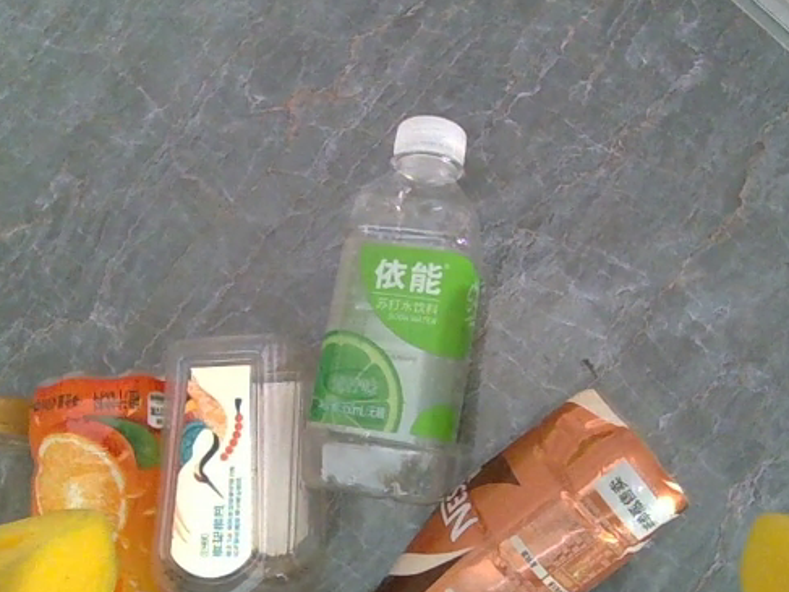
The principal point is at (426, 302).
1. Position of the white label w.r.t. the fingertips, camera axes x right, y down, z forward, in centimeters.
(-7.2, 3.3, 14.1)
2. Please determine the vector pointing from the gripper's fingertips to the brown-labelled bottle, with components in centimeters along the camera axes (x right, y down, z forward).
(3.3, 4.8, 11.8)
